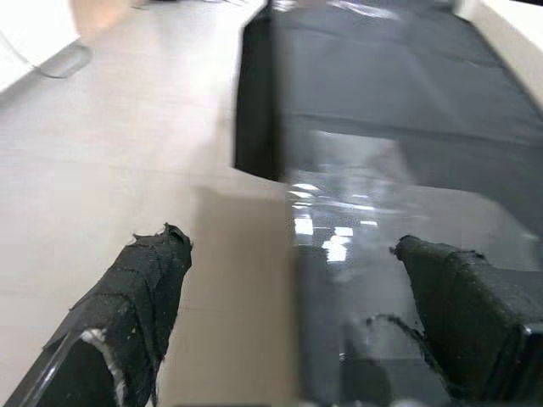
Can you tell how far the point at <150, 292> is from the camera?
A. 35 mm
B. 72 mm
B.
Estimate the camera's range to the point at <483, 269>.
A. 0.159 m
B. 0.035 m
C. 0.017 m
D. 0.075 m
D.
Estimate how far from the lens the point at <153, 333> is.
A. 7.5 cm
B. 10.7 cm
A.
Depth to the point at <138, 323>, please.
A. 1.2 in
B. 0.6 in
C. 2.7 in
C.
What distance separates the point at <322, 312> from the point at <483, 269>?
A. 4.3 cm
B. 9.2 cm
B.
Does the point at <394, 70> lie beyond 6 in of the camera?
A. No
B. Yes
B.
